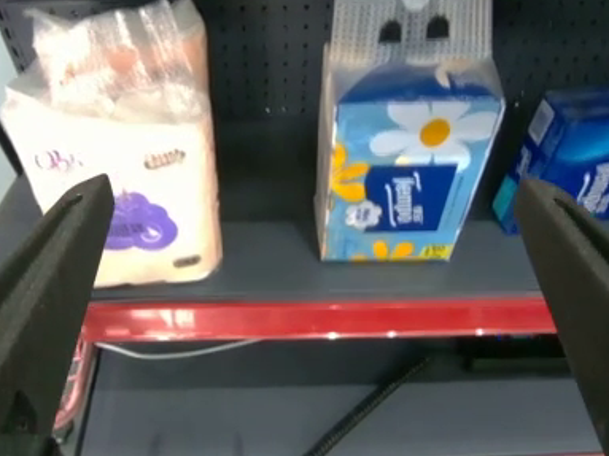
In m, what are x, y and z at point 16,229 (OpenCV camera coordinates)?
(-0.314, 0.002, 0.553)

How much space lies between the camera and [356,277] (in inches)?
21.27

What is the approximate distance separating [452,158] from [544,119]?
0.123 meters

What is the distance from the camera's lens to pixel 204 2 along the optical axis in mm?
584

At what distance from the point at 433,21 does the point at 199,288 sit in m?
0.322

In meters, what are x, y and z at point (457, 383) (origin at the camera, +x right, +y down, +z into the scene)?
(0.246, 0.254, 0.887)

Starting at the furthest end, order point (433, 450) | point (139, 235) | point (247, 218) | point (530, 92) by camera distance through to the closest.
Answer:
1. point (433, 450)
2. point (530, 92)
3. point (247, 218)
4. point (139, 235)

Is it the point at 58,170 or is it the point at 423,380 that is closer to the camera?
the point at 58,170

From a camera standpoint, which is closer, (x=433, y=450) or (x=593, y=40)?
(x=593, y=40)

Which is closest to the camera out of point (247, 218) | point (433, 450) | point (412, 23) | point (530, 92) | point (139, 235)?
point (412, 23)

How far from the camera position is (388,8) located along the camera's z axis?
1.318 ft

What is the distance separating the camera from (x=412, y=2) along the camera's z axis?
1.326ft

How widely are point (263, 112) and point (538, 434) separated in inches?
25.35

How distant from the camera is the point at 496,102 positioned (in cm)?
41.2

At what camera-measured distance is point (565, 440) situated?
2.757 feet

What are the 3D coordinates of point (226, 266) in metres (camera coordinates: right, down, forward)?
(-0.082, 0.040, 0.543)

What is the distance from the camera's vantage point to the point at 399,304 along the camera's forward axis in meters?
0.526

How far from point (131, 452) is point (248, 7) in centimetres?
66.5

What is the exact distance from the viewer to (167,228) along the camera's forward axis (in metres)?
0.467

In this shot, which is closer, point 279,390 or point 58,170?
point 58,170

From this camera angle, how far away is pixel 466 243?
57.5 centimetres

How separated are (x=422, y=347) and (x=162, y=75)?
0.683 meters

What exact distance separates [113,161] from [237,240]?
0.183 metres
